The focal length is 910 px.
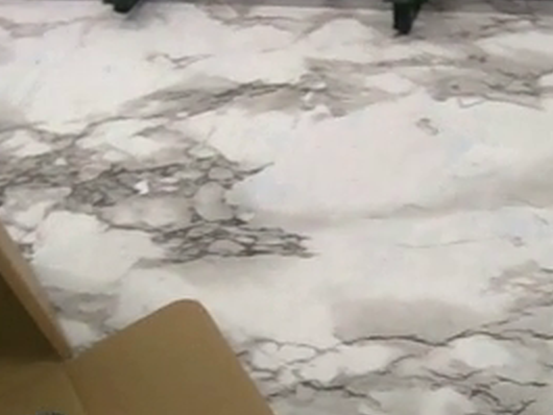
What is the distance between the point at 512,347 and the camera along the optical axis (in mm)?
310

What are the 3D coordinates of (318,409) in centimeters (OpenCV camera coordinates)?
(1.5, 7.1, 31.2)

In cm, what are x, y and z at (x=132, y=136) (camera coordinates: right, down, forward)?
(-6.6, -3.2, 43.7)

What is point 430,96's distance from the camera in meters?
0.410

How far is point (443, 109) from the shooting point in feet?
1.319

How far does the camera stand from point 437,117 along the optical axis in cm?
39.9

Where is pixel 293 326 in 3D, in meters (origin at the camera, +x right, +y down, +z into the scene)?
(0.007, 0.045, 0.339)

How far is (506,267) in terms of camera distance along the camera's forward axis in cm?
33.5

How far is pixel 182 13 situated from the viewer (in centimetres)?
49.7

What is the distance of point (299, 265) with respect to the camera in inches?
14.11

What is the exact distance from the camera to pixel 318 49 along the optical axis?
17.77 inches

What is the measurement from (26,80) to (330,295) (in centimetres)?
22.6

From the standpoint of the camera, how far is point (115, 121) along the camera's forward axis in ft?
1.464
